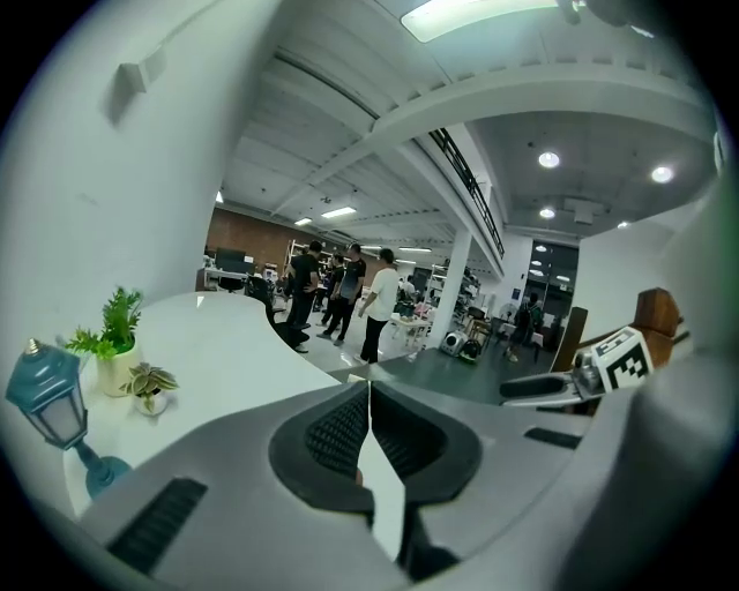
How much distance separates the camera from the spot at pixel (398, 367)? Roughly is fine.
2.2 metres.
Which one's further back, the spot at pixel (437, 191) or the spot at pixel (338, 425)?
The spot at pixel (437, 191).
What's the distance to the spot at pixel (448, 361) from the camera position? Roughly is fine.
2.7 metres.
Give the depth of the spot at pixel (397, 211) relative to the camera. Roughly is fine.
3.6 metres.
